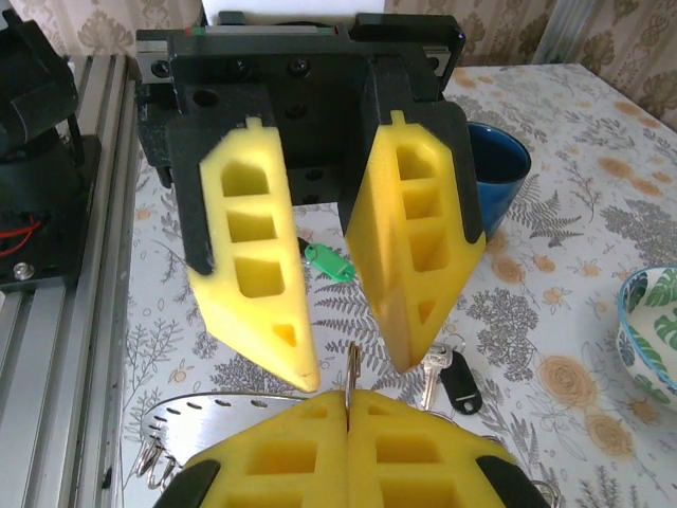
<question>Camera-to-spot at 194,333 range? Measure in cm.</question>
<answer>30.4 cm</answer>
<question>what depth is the spot at 480,410 at
Measure in cm.</question>
<answer>28.4 cm</answer>
<question>Estimate how far from the lens the spot at 201,334 is. Measure in cm.</question>
<answer>30.4 cm</answer>
<question>Camera distance of the spot at 246,95? Measure in cm.</question>
<answer>10.6 cm</answer>
<question>Along the viewing direction, how far away is the spot at 570,100? Measure in cm.</question>
<answer>61.4 cm</answer>
<question>How far is the spot at 480,410 from the spot at 564,177? Measure in cm.</question>
<answer>32.2 cm</answer>
<question>Along the viewing direction, how far away is the spot at 564,177? Measure in cm.</question>
<answer>47.9 cm</answer>
<question>please estimate depth for the spot at 306,366
Measure in cm.</question>
<answer>9.4 cm</answer>
